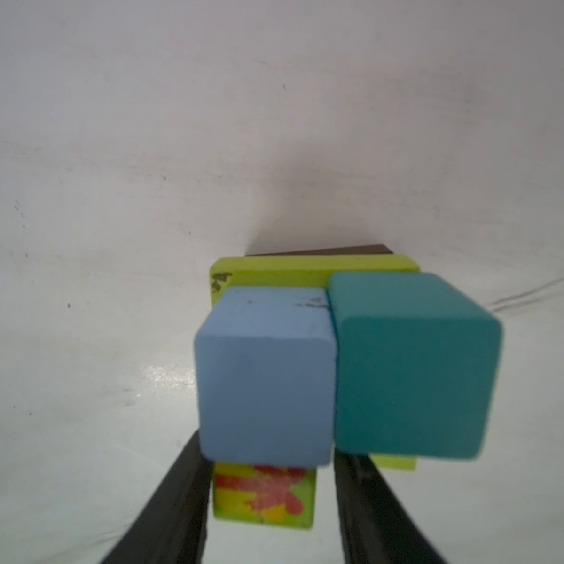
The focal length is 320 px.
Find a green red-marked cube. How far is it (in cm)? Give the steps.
Position in the image: (264, 497)
Edge pixels: (213, 492), (314, 500)
Span in the image = sqrt((314 - 213)^2 + (500 - 492)^2) = 101 px
Actual span ≈ 2.8 cm
Depth = focal length * actual span / span in the image = 320 * 2.8 / 101 = 8.9 cm
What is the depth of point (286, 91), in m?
0.12
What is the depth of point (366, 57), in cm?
11.4
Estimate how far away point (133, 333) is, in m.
0.15
